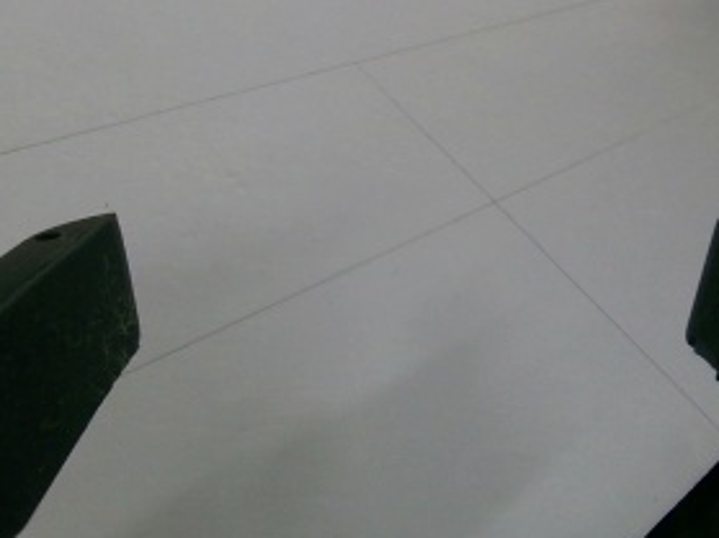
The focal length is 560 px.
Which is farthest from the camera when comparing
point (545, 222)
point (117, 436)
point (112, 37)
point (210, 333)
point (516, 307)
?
point (112, 37)

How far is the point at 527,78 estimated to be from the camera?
0.260 meters

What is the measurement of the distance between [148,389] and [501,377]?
0.323 ft

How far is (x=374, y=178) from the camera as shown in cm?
20.6

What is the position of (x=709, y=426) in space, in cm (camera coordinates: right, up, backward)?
(10.6, -4.8, -16.4)

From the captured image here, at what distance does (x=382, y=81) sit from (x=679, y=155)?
135 millimetres

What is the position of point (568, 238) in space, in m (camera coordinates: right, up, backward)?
(0.077, 0.011, -0.203)

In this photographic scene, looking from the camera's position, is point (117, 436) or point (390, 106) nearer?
point (117, 436)

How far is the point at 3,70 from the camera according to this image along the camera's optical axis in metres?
0.208

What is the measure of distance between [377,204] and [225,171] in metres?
0.054

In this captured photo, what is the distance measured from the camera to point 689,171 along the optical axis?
0.238 meters

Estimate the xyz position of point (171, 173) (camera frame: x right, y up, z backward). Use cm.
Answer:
(-6.3, 3.2, -19.1)

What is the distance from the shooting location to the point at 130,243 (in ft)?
0.560

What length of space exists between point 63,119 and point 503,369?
17.1 cm

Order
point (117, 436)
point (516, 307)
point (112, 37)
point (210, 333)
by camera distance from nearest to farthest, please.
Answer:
point (117, 436)
point (210, 333)
point (516, 307)
point (112, 37)

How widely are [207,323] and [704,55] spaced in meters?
0.301

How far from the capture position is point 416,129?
0.741 feet

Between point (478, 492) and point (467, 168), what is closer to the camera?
point (478, 492)

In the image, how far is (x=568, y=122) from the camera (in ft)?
0.805

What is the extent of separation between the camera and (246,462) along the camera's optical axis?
0.138 m

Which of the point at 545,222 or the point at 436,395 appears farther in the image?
the point at 545,222

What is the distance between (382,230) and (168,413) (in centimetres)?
8.9

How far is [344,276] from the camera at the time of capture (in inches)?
6.97
